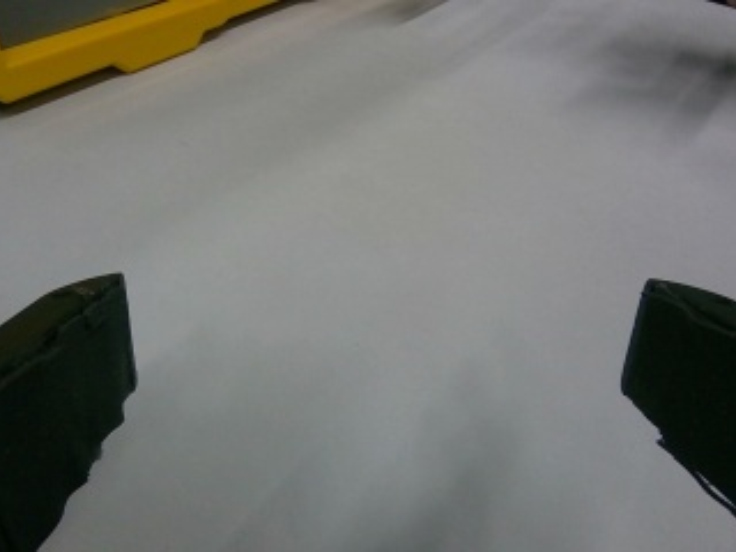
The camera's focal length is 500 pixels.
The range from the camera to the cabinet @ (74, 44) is twenty-three centimetres.
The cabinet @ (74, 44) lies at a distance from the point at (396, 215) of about eighteen centimetres.
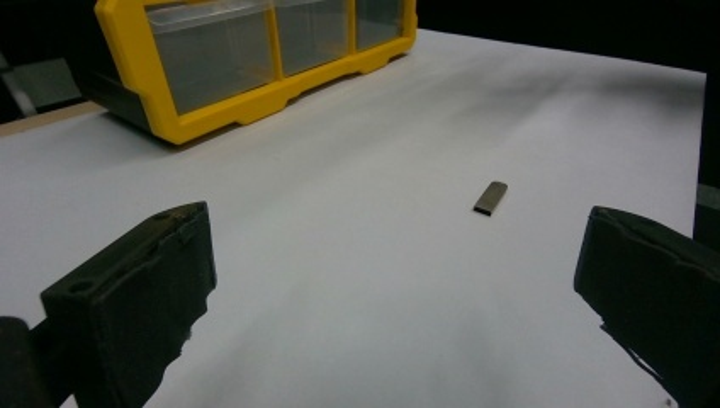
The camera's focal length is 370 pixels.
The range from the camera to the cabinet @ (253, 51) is thirty-four centimetres.
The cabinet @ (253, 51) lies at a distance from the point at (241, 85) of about three centimetres.
